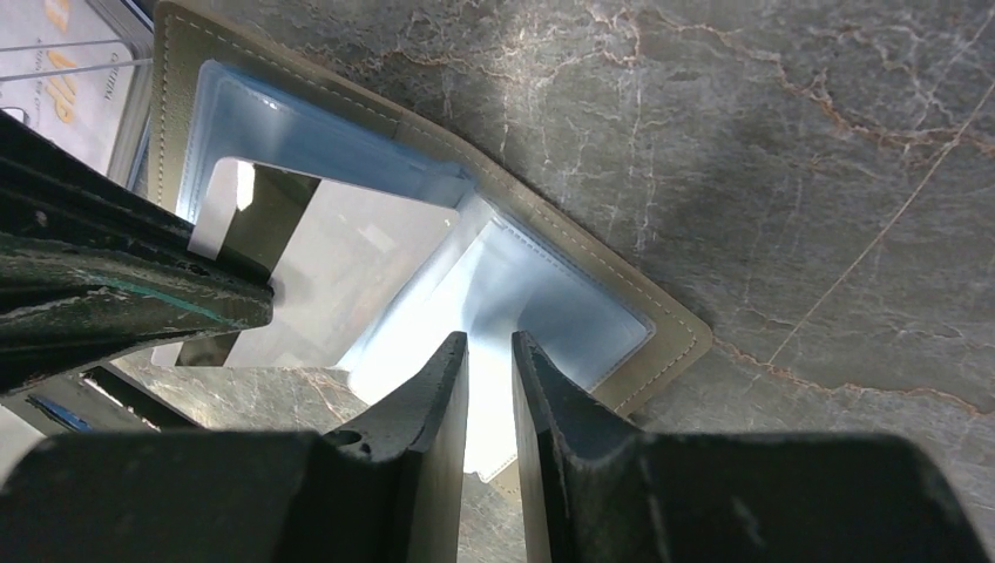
**Question:** With respect to the camera, is the white credit card located at column 67, row 104 moved farther or closer when it's brought to the taupe card holder located at column 198, row 38?
**Answer:** closer

**Question:** Which lateral side of the fingertips, as seen in the photo, is the taupe card holder located at column 198, row 38 on?
**Answer:** left

**Question:** Is moving left what the white credit card located at column 67, row 104 must do to come in line with the stationary gripper? Reply YES or NO.
**Answer:** NO

